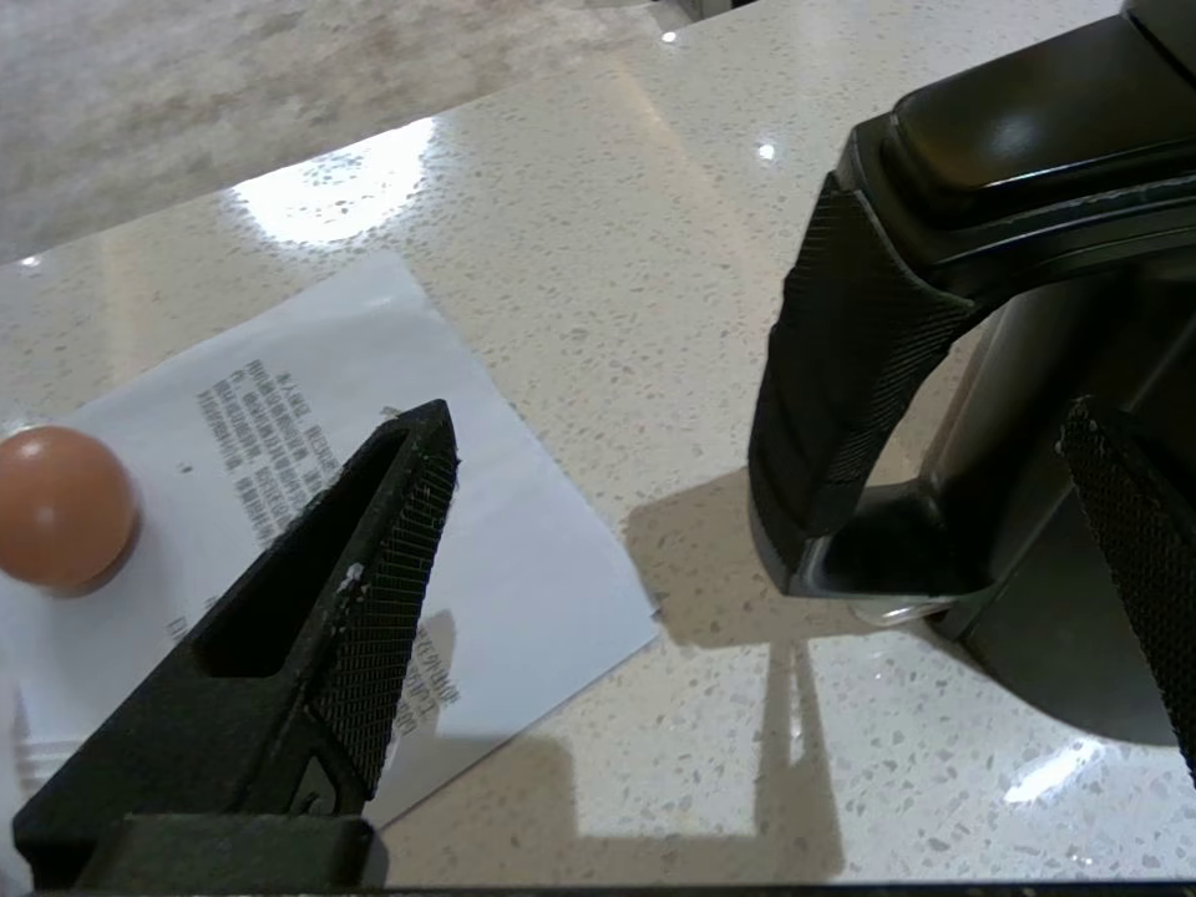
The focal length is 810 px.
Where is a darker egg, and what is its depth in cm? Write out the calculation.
Position in the image: (52, 506)
Opposite edges: (23, 582), (87, 434)
Size in pixels = sqrt((87 - 23)^2 + (582 - 434)^2) = 161 px
True size ≈ 5.1 cm
Distance from the camera = focal length * true size / size in pixels = 810 * 5.1 / 161 = 25.7 cm
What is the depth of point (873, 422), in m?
0.129
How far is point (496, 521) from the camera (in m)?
0.275
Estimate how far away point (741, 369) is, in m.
0.300
